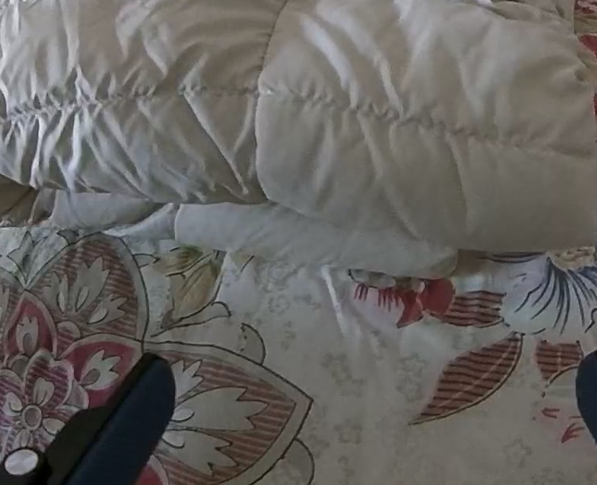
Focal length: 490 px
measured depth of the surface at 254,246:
15.3 centimeters.
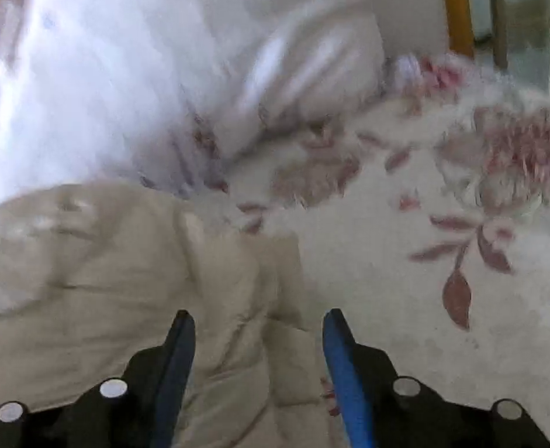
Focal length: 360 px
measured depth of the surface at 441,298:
18.4 centimeters.
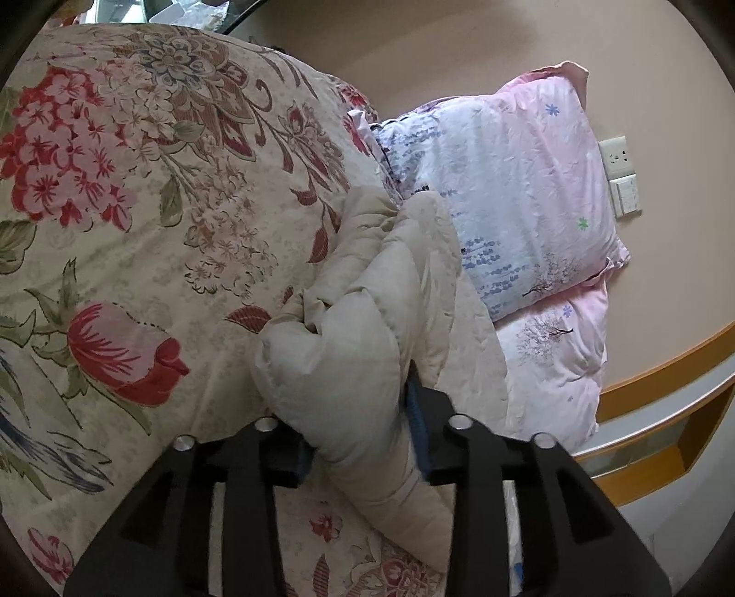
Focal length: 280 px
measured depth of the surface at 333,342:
8.2 centimeters.
